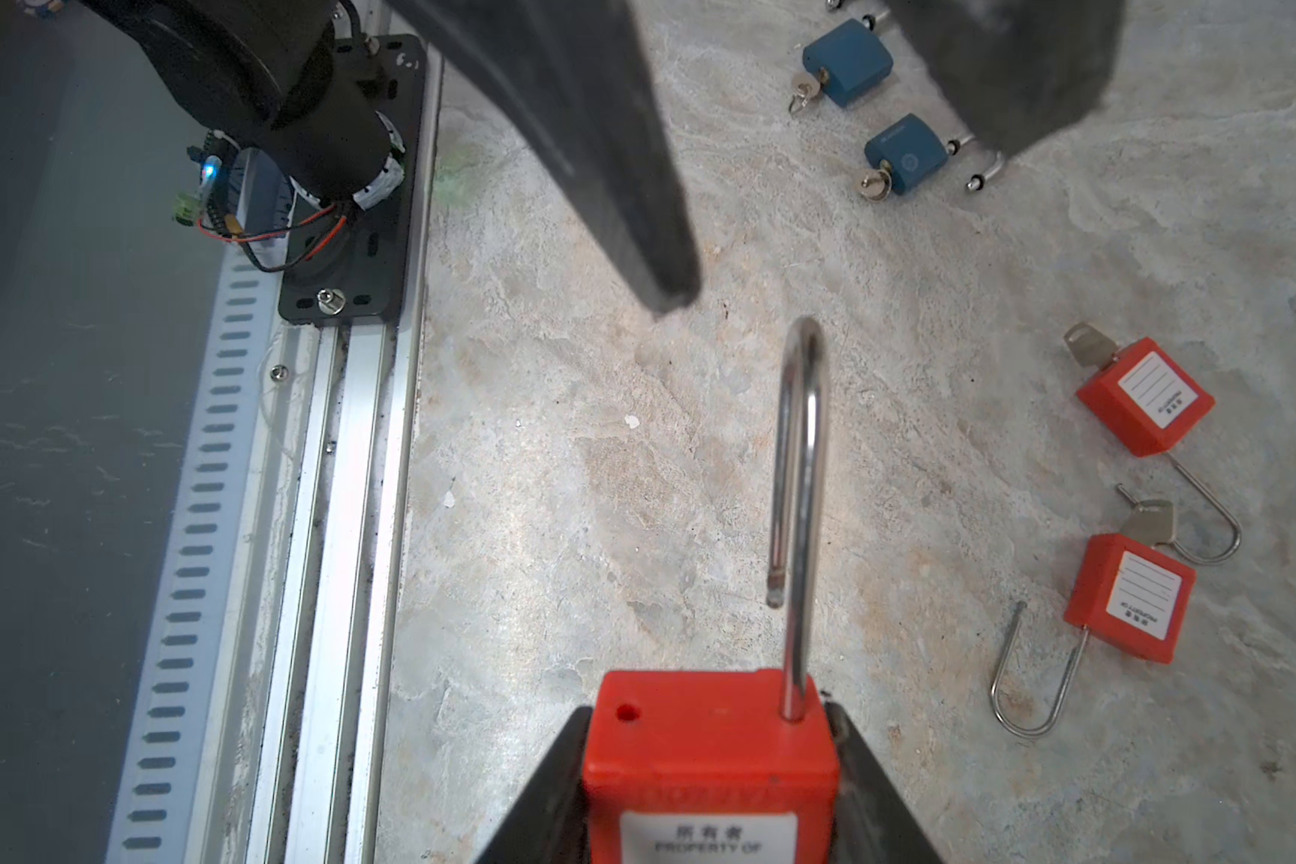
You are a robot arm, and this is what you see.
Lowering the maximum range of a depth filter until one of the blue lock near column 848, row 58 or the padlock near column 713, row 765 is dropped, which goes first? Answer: The blue lock.
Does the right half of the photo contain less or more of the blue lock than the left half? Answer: More.
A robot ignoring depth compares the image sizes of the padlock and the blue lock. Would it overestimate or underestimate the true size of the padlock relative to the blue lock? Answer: Overestimate.
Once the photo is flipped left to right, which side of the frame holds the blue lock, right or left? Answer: Left.
